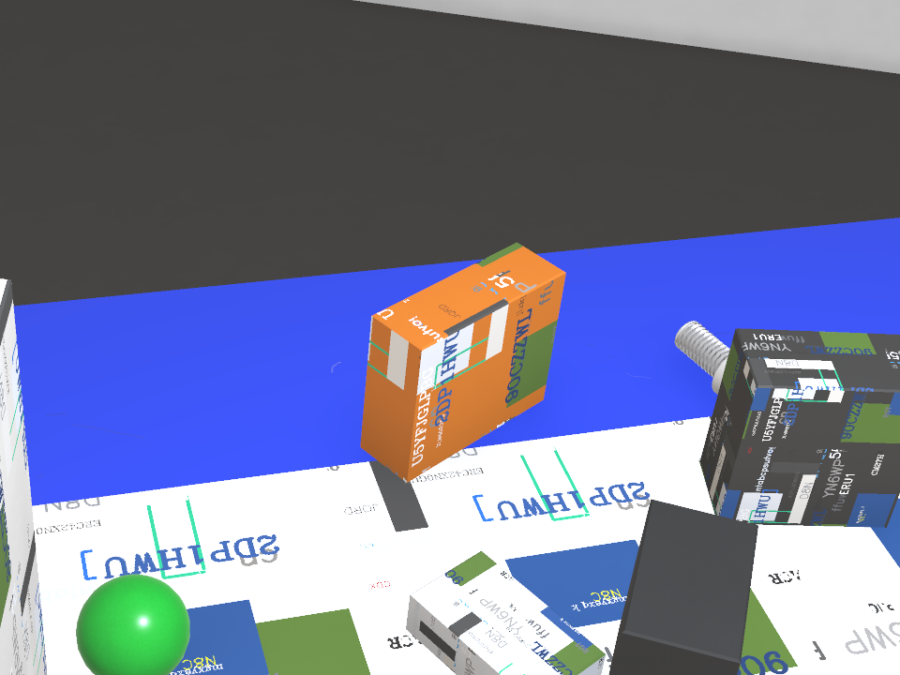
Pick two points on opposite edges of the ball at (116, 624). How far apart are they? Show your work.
True span: about 3.9 cm
Edge pixels: (77, 624), (189, 624)
Span in pixels = 189 - 77 = 112 px
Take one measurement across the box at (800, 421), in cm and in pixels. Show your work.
True span: about 8.4 cm
Edge pixels: (798, 525), (803, 331)
Span in pixels = sqrt((803 - 798)^2 + (525 - 331)^2) = 194 px
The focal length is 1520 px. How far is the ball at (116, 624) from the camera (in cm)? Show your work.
Depth = focal length * true span / span in pixels = 1520 * 3.9 / 112 = 52.9 cm
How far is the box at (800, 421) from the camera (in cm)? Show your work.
Depth = focal length * true span / span in pixels = 1520 * 8.4 / 194 = 65.8 cm
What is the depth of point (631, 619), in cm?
50.2
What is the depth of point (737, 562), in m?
0.528
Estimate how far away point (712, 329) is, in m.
0.758
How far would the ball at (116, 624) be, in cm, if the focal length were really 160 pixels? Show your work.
Depth = focal length * true span / span in pixels = 160 * 3.9 / 112 = 5.6 cm
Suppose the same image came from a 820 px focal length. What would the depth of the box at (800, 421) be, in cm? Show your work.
Depth = focal length * true span / span in pixels = 820 * 8.4 / 194 = 35.5 cm
